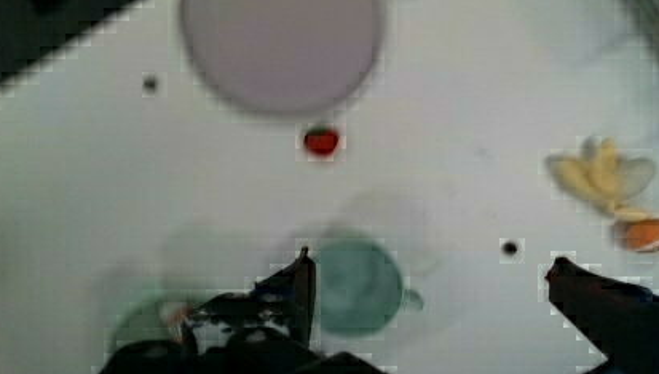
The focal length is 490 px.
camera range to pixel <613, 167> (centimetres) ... 59
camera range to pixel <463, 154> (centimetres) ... 60
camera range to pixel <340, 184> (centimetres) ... 61
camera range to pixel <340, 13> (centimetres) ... 58
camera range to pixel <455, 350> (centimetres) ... 60
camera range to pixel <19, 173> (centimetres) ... 61
